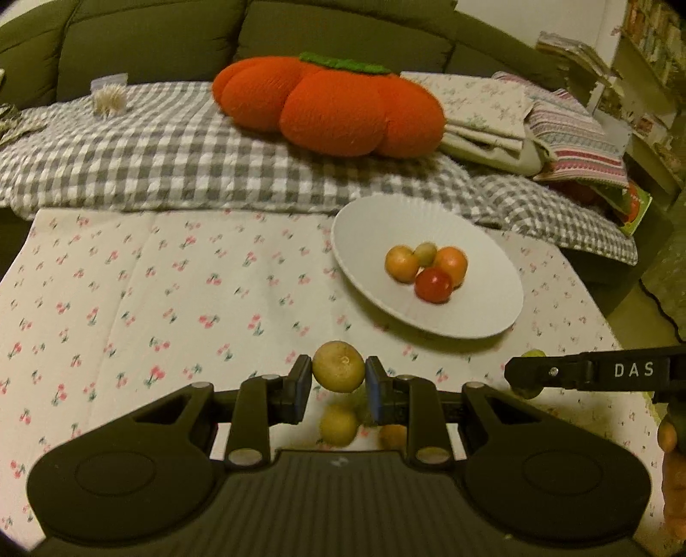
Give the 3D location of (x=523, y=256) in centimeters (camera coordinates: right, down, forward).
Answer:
(27.3, -4.7, 41.6)

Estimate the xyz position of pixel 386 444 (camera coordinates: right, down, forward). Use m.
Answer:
(0.031, 0.102, 0.190)

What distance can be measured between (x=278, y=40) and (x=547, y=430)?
0.917m

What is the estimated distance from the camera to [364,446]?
20.1 centimetres

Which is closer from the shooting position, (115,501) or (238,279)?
(115,501)

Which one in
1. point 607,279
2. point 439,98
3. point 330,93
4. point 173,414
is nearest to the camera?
point 173,414

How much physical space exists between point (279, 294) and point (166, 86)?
25.77 inches

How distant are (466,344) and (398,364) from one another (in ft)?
0.250

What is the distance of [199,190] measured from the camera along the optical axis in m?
0.332

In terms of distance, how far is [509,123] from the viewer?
51.4 cm

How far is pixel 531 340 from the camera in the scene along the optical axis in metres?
0.307

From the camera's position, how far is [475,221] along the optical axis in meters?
0.416

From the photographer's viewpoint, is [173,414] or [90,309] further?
[90,309]

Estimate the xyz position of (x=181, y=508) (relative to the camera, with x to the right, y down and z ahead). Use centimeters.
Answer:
(-2.8, 3.9, 4.1)

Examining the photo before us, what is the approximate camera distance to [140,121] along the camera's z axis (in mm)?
359

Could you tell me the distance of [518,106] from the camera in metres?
0.524

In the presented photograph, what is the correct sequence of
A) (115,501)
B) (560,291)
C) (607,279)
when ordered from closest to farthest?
(115,501)
(560,291)
(607,279)

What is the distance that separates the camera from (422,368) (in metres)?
0.256

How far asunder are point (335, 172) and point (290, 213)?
0.081 metres

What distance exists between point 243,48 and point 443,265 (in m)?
0.779

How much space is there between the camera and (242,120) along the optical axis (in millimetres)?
351

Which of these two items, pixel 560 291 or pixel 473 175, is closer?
pixel 560 291

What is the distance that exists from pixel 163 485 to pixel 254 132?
0.422m
